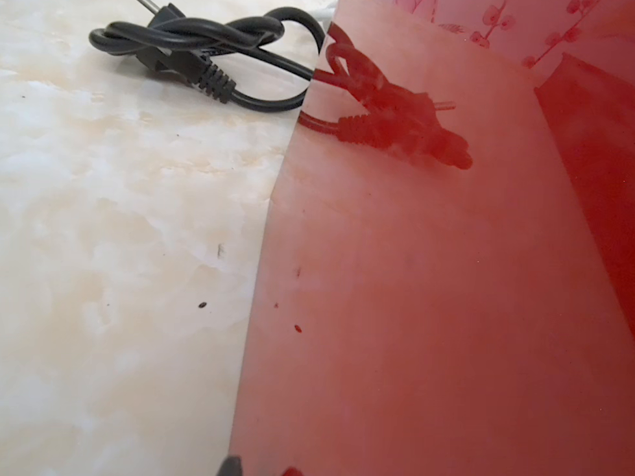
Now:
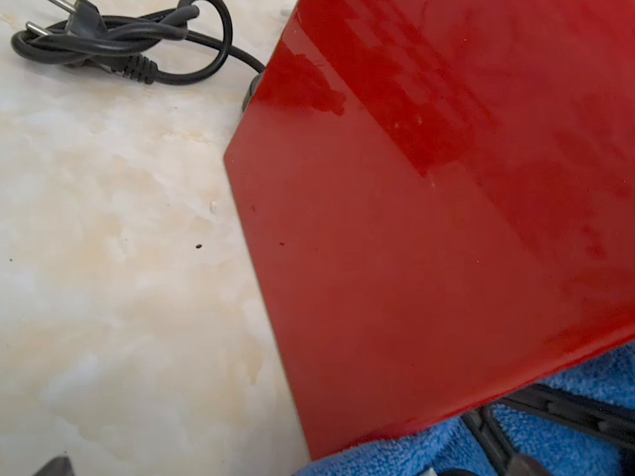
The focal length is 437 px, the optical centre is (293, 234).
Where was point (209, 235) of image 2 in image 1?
[217, 289]
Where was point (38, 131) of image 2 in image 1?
[9, 179]
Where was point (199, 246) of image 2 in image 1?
[203, 304]
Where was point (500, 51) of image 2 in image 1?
moved
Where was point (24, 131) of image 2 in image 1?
out of view
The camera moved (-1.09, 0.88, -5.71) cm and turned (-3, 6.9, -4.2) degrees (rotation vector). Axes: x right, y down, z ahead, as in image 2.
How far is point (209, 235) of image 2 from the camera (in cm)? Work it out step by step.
Match in image 1: (217, 289)
Lens distortion: small
Corrected for the turn = (217, 289) rotated by (3, -6.9, 4.2) degrees = (159, 259)
Disparity in x = 159 - 209 = -50 px
Pixels from centre = 159 - 293 = -134 px
Depth = (focal length · move right - pixels from centre · move ahead) / disparity = (437 · (-1.09) - (-134) · (-5.71)) / (-50) = (-476.33 - 765.14) / (-50) = -1241.47 / (-50) = 24.8 cm
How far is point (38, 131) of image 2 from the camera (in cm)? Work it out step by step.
Match in image 1: (9, 179)
Lens distortion: small, but non-square pixels can throw off triangulation
Depth ≈ 23.7 cm
